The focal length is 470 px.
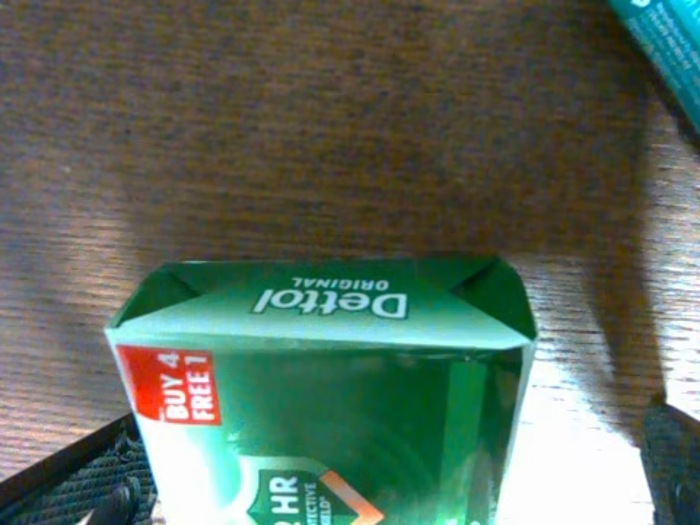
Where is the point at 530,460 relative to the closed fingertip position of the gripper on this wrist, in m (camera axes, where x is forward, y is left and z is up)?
(0.004, -0.031, -0.008)

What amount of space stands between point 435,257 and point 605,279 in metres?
0.031

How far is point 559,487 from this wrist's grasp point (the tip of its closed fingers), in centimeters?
4.2

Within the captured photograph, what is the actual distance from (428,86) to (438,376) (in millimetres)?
42

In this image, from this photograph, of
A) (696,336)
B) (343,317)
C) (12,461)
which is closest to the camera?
(343,317)

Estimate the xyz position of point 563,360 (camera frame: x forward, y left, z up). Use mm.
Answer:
(87, -41, -19)

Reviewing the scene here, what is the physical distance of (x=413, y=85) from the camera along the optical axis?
6.9cm

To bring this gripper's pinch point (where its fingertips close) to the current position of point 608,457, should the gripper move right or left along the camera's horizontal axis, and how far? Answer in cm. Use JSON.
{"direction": "right", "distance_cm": 4.7}

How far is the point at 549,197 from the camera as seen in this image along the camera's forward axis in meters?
0.074

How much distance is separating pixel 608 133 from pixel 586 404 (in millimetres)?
54

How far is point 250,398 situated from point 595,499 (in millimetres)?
87

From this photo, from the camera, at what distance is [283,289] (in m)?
0.070

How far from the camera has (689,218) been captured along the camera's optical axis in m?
0.074

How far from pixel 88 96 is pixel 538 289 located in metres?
0.079

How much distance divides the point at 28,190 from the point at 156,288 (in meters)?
0.030

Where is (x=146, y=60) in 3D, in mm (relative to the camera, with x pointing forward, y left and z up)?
(71, 30, 29)

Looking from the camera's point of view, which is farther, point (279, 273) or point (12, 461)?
point (12, 461)

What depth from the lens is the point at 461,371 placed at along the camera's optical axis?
5.8 cm

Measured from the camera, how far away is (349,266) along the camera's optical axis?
78 mm

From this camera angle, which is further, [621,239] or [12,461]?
[12,461]

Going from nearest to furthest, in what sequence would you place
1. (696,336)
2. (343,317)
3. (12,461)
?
(343,317)
(696,336)
(12,461)

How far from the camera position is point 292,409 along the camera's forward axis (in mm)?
62

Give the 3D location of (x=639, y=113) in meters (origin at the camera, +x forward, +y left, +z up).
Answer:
(0.068, -0.044, 0.023)

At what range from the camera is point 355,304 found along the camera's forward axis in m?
0.065

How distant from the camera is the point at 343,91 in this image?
7.0 cm

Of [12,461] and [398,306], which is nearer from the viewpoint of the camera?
[398,306]
